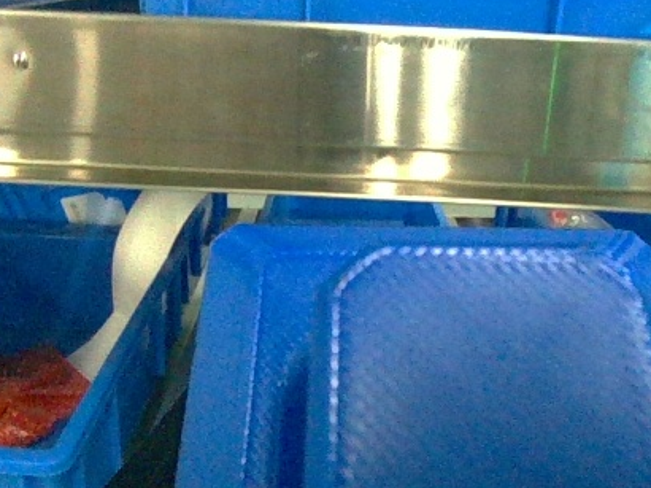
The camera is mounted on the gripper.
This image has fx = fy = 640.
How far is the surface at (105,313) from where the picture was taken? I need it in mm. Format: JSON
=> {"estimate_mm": 1050}
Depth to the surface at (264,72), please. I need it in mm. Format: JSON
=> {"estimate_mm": 336}
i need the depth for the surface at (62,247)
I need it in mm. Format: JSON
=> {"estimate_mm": 1016}
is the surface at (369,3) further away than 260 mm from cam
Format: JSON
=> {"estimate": true}
